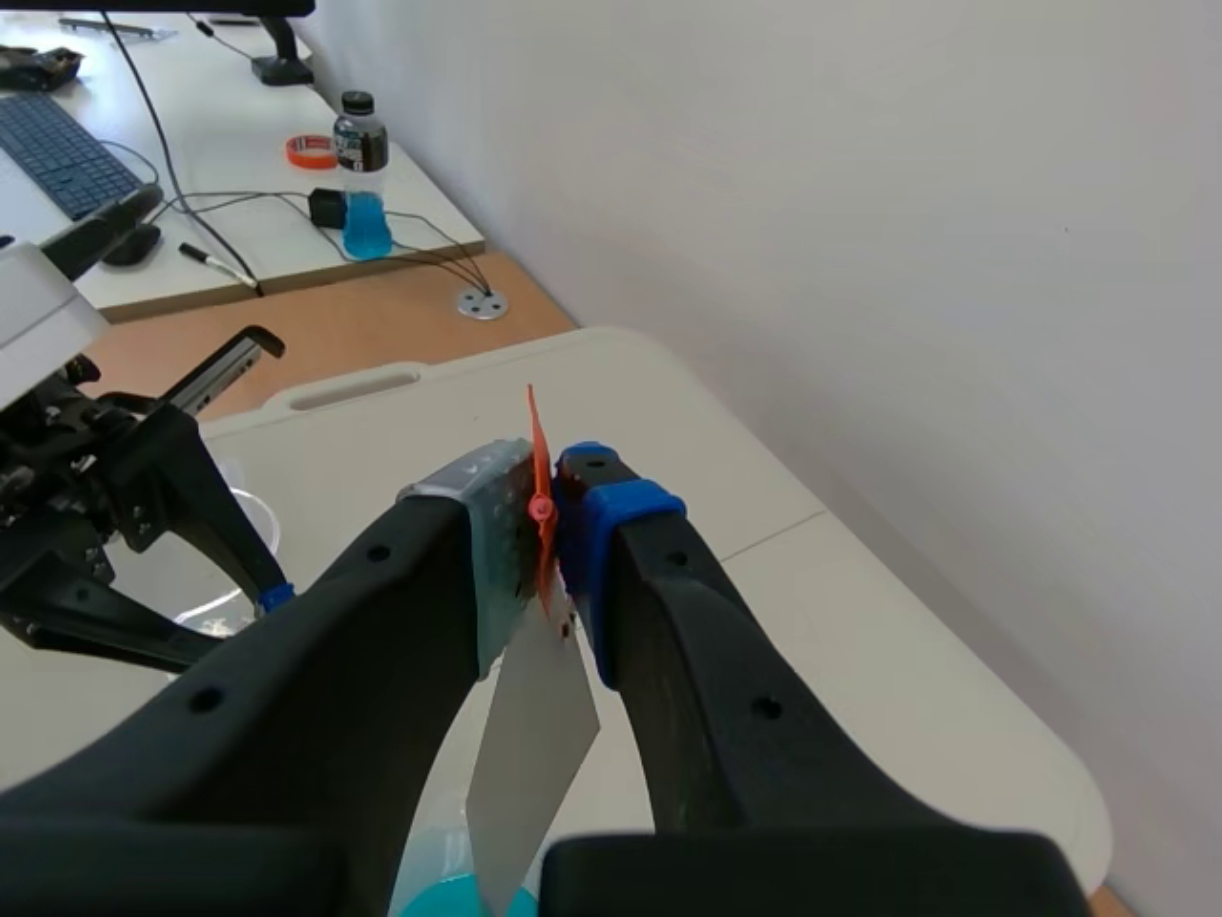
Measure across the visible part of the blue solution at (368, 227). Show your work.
True size ~ 8.9 cm
Endpoints: (368, 193), (368, 258)
Size in pixels = 258 - 193 = 65 px
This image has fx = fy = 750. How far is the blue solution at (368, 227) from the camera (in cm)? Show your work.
Depth = focal length * true size / size in pixels = 750 * 8.9 / 65 = 102.7 cm
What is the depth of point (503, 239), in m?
1.164
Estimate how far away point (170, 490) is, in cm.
22.1
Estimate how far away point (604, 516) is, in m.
0.101
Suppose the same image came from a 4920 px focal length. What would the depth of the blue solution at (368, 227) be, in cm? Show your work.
Depth = focal length * true size / size in pixels = 4920 * 8.9 / 65 = 673.7 cm
